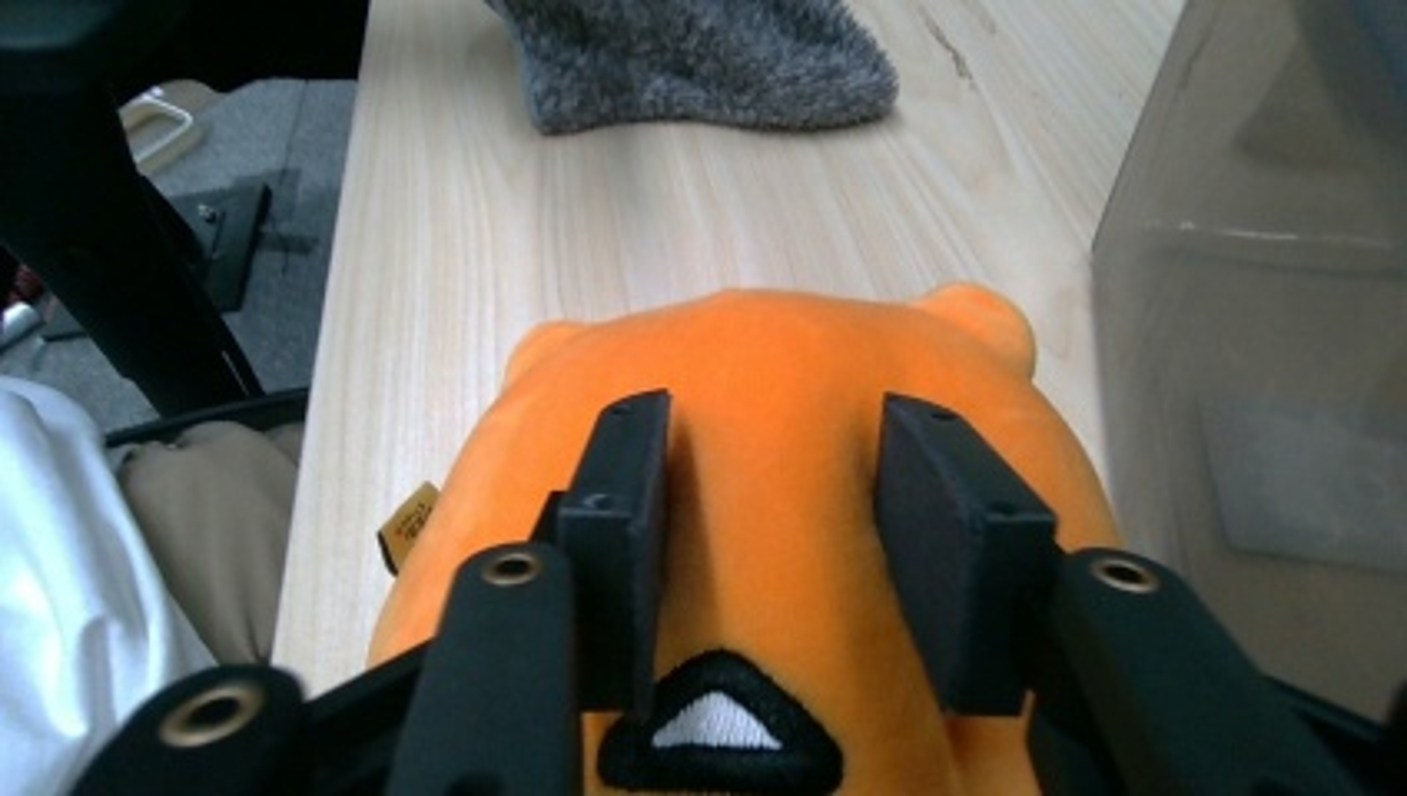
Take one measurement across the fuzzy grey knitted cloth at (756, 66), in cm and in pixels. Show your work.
Physical size ≈ 14.3 cm
Edge pixels: (525, 66), (890, 66)
Size in the image = 890 - 525 = 365 px
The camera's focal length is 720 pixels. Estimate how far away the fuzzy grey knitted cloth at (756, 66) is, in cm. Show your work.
Depth = focal length × physical size / size in the image = 720 × 14.3 / 365 = 28.2 cm
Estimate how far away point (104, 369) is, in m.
1.099
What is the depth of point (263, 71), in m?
1.204
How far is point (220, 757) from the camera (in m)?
0.048
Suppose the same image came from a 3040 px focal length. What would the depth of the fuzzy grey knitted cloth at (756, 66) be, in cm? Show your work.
Depth = focal length × physical size / size in the image = 3040 × 14.3 / 365 = 119.1 cm
